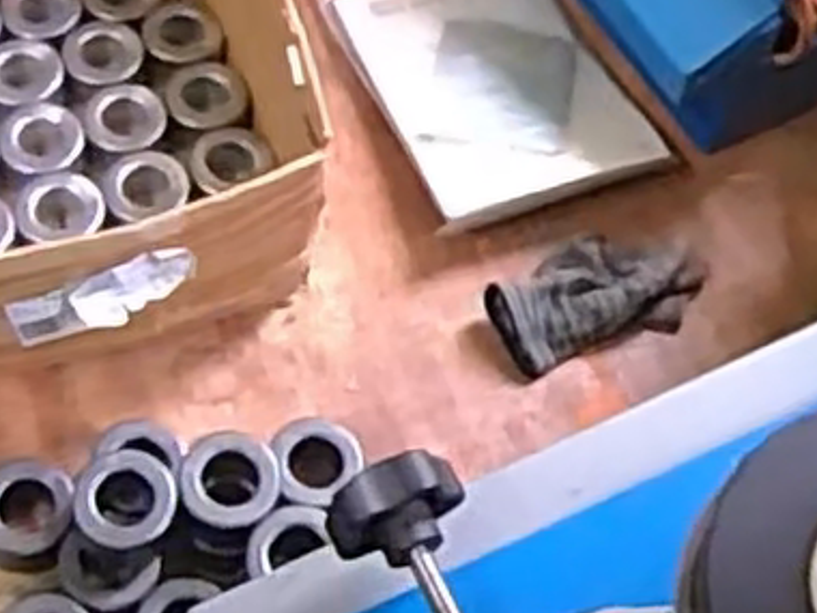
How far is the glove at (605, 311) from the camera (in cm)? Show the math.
Edges: (493, 329), (697, 260)
True span: about 15.3 cm
Span in pixels = sqrt((697 - 493)^2 + (329 - 260)^2) = 215 px
Focal length: about 1380 px
Depth = focal length * true span / span in pixels = 1380 * 15.3 / 215 = 98.2 cm
